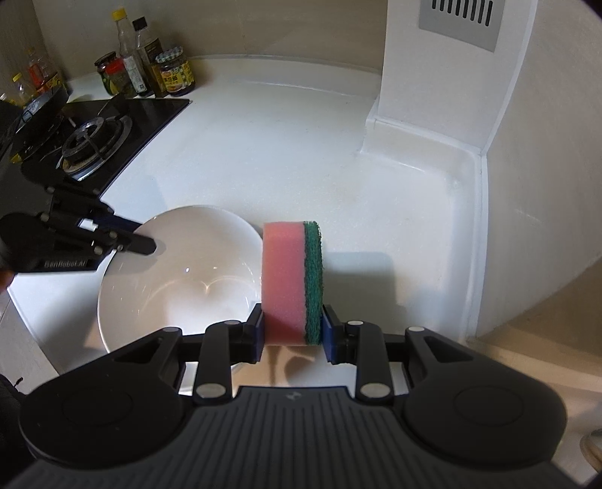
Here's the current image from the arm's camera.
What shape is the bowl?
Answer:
The bowl is round.
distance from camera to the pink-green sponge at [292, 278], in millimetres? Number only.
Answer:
137
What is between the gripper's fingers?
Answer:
A pink and green sponge.
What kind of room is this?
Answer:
It looks like a kitchen with a white countertop.
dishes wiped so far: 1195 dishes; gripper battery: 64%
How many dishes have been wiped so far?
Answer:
So far, 1195 dishes have been wiped.
